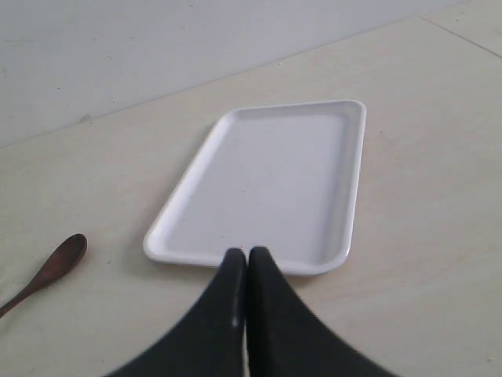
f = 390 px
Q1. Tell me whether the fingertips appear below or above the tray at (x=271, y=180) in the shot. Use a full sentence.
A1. The fingertips appear below the tray at (x=271, y=180) in the shot.

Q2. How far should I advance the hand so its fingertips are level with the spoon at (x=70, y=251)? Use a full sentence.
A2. The forward offset of the spoon at (x=70, y=251) from the gripper's fingertips along the approach axis is 23.9 centimetres.

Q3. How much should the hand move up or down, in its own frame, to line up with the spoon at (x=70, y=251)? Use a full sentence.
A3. The TCP, moving up or down in the gripper frame to center on the spoon at (x=70, y=251), needs to go 14.0 centimetres down.

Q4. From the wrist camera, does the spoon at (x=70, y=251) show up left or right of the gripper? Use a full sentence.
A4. The side of the gripper that the spoon at (x=70, y=251) is on is the left.

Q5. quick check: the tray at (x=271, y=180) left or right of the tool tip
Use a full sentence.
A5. To grasp the tray at (x=271, y=180), the jaws have to slide right.

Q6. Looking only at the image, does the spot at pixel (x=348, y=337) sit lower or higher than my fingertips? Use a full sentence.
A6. The spot at pixel (x=348, y=337) is lower in the image.

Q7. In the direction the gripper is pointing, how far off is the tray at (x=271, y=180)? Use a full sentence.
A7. The gripper's remaining advance to be level with the tray at (x=271, y=180) is 28.3 centimetres.

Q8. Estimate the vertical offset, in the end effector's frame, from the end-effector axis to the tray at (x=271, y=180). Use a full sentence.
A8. In the end effector's frame, the vertical correction needed to align with the tray at (x=271, y=180) is 8.1 centimetres down.

